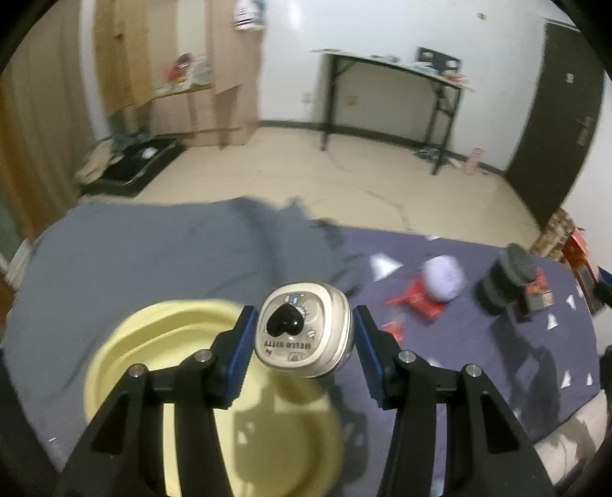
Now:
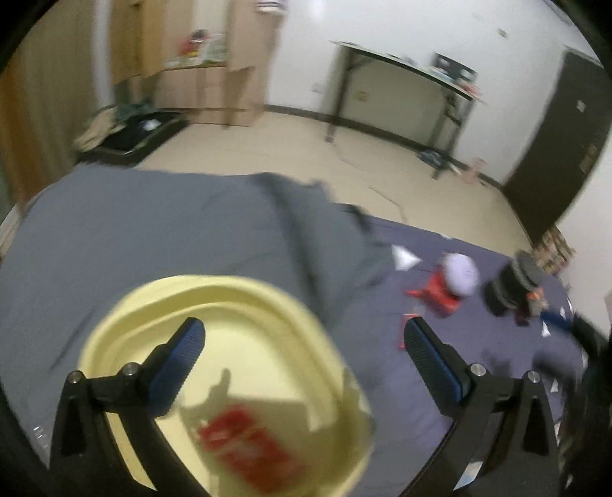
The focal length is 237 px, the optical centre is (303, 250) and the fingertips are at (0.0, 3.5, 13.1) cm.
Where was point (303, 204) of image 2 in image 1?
[276, 225]
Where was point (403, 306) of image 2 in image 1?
[382, 316]
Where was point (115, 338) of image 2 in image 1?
[112, 361]
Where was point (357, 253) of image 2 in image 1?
[327, 268]
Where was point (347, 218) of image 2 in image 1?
[318, 233]
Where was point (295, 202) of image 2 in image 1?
[269, 224]
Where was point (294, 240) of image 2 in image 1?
[268, 261]
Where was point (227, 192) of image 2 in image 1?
[207, 220]
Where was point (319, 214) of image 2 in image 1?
[289, 233]
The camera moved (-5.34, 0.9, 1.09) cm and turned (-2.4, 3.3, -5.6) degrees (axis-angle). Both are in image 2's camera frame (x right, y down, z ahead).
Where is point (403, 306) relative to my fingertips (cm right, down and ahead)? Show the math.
In image 1: (382, 316)
Lens distortion: too large to triangulate
Estimated depth ≈ 27.8 cm
Right of the camera ≈ 13.0 cm
Down from the camera ≈ 7.2 cm
Offset = (right, down, depth) − fingertips = (13.0, 7.2, 27.8) − (0.0, 3.5, 13.1) = (13.0, 3.7, 14.7) cm
Is that point where the fingertips would close? no
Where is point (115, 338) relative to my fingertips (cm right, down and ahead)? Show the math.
In image 1: (112, 361)
Lens distortion: too large to triangulate
Estimated depth ≈ 16.8 cm
Right of the camera ≈ -18.8 cm
Down from the camera ≈ 8.8 cm
Offset = (right, down, depth) − fingertips = (-18.8, 8.8, 16.8) − (0.0, 3.5, 13.1) = (-18.8, 5.3, 3.7) cm
Is that point where the fingertips would close? no
